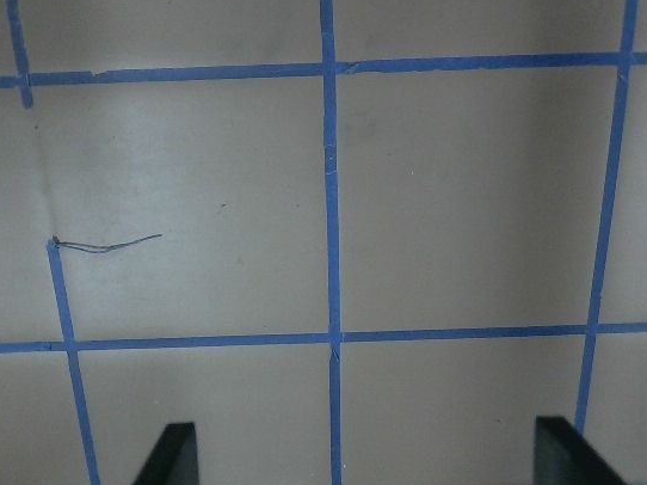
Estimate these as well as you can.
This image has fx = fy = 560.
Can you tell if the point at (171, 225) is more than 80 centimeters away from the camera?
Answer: No
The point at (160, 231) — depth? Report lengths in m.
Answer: 0.486 meters, roughly.
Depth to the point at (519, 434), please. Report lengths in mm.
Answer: About 556 millimeters from the camera.
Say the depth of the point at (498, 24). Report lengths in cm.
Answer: 43.6 centimeters.
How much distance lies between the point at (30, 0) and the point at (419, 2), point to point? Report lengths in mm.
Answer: roughly 303 millimeters
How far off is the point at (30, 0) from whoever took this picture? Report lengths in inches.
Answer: Maybe 16.8 inches.
